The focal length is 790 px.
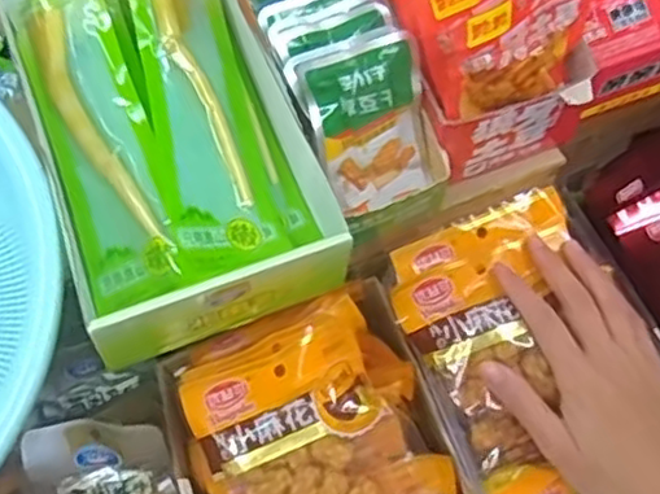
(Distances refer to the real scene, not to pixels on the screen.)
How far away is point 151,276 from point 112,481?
140 millimetres

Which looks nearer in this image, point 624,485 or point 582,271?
point 624,485

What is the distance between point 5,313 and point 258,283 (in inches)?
7.62

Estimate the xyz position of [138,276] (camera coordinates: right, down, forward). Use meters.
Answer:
(-0.113, 0.017, 0.466)

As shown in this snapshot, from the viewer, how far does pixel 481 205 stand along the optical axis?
0.54 metres

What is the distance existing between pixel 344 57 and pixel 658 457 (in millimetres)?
288

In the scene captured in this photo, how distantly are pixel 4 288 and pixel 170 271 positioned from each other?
0.14 meters

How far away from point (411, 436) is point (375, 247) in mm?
124

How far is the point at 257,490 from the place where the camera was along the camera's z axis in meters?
0.48

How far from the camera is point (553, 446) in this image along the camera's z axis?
48.5 centimetres

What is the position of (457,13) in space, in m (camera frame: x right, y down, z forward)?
(0.068, -0.125, 0.413)

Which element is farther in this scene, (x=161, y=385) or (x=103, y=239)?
(x=161, y=385)

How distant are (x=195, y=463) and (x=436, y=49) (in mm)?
302

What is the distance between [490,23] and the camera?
1.287 feet

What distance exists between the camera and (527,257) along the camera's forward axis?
53.0 centimetres

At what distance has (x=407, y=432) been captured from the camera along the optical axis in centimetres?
53.1

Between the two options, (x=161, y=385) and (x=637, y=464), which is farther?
(x=161, y=385)

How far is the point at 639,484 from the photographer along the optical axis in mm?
464

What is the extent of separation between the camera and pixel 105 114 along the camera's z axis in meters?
0.48

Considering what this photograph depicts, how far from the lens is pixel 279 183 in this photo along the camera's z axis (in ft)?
1.65

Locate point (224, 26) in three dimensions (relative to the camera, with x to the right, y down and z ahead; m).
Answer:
(-0.072, -0.150, 0.521)
